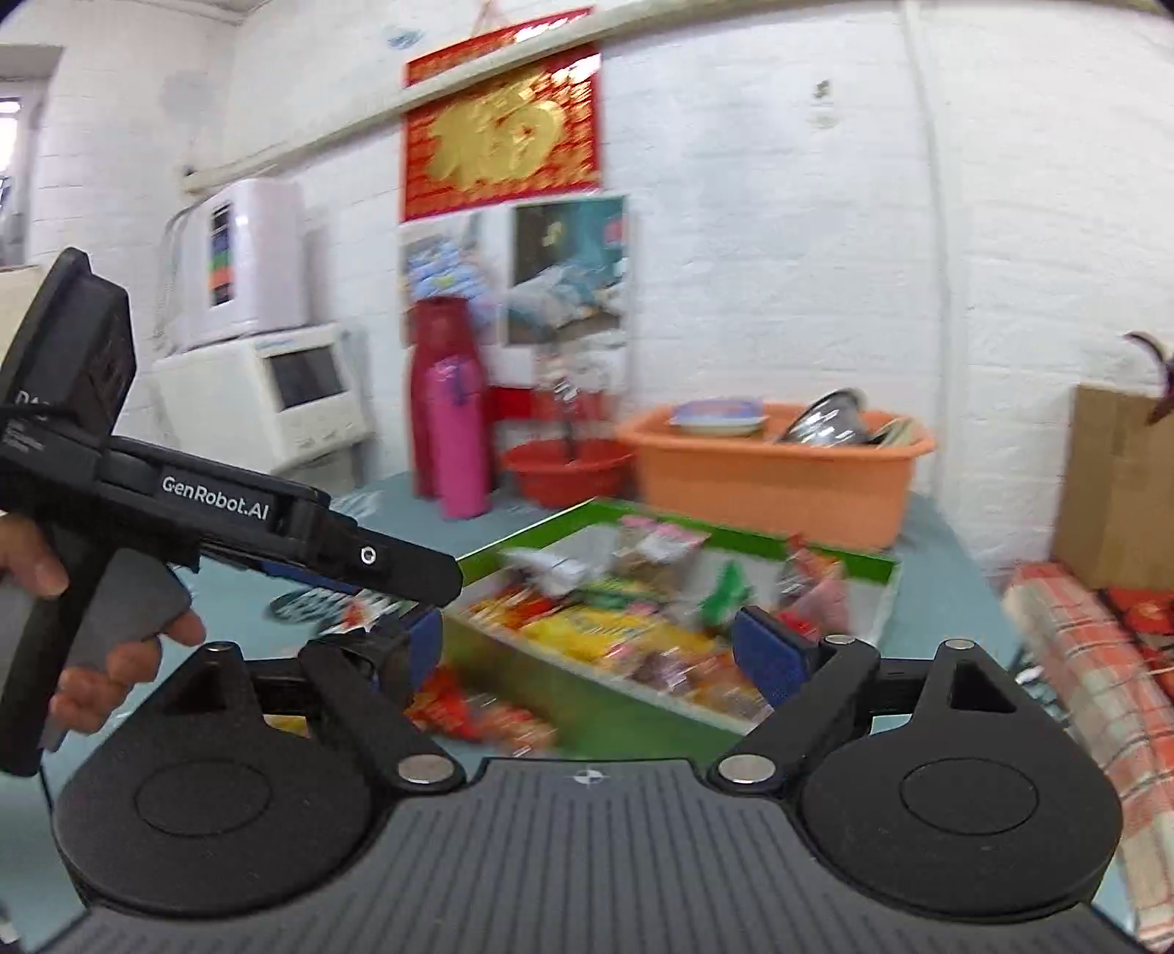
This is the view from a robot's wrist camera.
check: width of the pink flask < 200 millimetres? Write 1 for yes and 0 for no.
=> 1
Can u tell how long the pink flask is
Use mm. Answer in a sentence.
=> The true length of the pink flask, not its pixel size, is 199 millimetres.
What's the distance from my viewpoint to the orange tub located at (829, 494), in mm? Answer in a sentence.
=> Seen from the camera, the orange tub located at (829, 494) lies at a depth of 461 millimetres.
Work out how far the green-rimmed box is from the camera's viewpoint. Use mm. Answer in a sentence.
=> The green-rimmed box lies at roughly 246 millimetres from the camera.
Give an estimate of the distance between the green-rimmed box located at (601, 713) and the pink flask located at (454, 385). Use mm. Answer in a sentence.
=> The vector from the green-rimmed box located at (601, 713) to the pink flask located at (454, 385) has a length of 471 millimetres.
